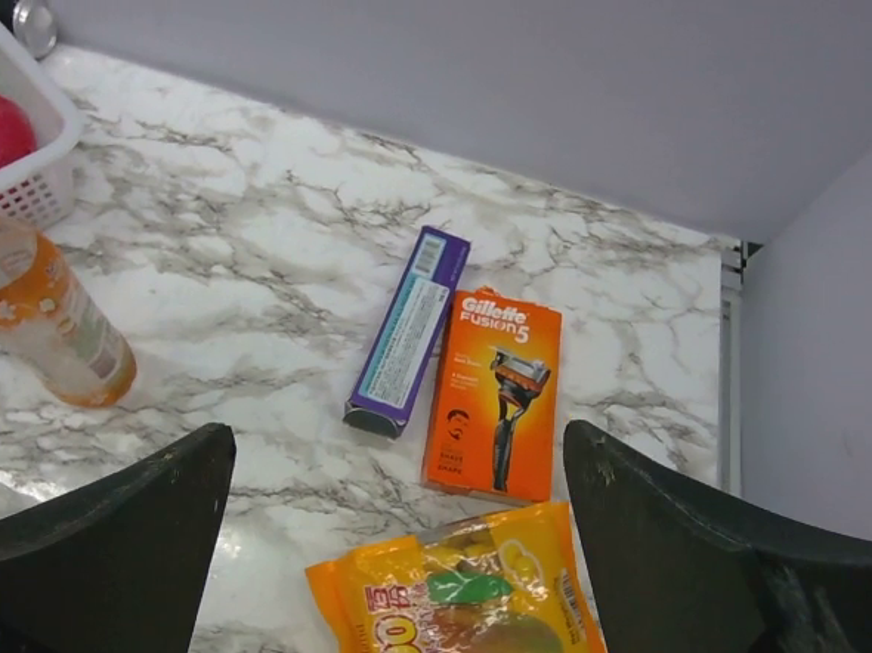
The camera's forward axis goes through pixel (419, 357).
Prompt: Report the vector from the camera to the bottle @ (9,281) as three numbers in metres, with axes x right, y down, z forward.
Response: -0.219, -0.041, 0.306

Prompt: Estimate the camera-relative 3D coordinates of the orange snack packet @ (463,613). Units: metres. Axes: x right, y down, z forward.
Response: 0.028, 0.162, 0.365

